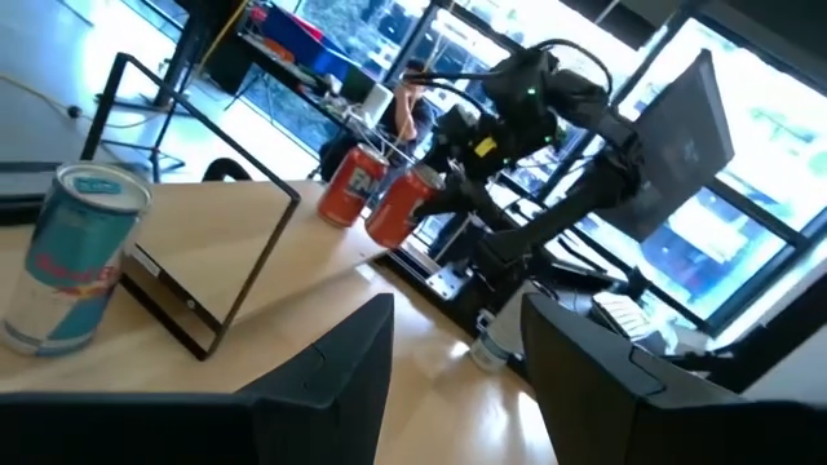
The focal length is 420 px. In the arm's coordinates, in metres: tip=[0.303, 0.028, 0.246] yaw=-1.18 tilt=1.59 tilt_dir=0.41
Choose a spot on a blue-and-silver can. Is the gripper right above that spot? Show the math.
Blue-and-silver can: at (75, 258)
Where the gripper would land: below the picture
Gap right in the picture ≈ -0.159 m
Gap up in the picture ≈ 0.142 m
Picture right, in the arm's axes = (cos(yaw), sin(yaw)) = (cos(-1.18), sin(-1.18)) = (0.381, -0.925)
Picture up, in the arm's axes = (-sin(yaw), cos(yaw)) = (0.925, 0.381)
Move = gap right × picture right + gap up × picture up = -0.159 × (0.381, -0.925) + 0.142 × (0.925, 0.381) = (0.071, 0.201) m
Goal = tip + move = (0.303, 0.028) + (0.071, 0.201) = (0.374, 0.229) m
Length of the move = √(0.071² + 0.201²) = 0.213 m
Lined up (within 0.02 m)? 0.213 ≥ 0.02, so no
